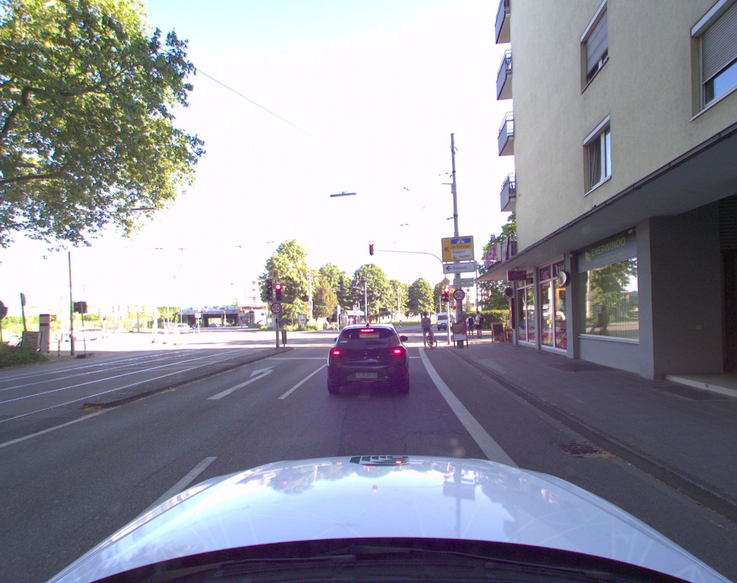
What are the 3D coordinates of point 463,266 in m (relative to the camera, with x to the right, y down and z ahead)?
(4.64, -1.14, 17.50)

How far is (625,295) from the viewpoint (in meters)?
9.05

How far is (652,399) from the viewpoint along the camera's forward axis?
5.40 metres

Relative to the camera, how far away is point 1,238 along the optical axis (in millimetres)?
18913

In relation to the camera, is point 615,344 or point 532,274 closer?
point 615,344

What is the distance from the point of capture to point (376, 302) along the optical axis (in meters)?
75.6

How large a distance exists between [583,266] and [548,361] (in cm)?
282

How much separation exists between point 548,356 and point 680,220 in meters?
5.19

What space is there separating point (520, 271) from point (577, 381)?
7423 millimetres

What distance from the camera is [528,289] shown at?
15.2 metres

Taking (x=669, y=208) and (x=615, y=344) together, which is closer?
(x=669, y=208)

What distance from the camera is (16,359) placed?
49.6ft

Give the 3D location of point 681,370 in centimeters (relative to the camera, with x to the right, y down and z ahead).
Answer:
(612, 154, 678)

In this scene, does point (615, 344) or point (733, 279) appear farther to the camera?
point (615, 344)

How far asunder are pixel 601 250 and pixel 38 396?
44.2 feet

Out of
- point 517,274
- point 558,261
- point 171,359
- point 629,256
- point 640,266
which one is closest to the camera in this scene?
point 640,266

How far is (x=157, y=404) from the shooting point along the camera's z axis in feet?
21.6

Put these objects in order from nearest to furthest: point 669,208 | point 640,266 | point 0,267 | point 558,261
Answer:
point 669,208, point 640,266, point 558,261, point 0,267

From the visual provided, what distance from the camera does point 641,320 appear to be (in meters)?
7.24

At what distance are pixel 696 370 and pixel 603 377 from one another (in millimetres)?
1592

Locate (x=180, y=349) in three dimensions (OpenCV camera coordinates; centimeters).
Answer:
(-1154, 356, 2196)

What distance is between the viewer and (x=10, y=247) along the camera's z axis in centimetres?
1977

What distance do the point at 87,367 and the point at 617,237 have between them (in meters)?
17.5
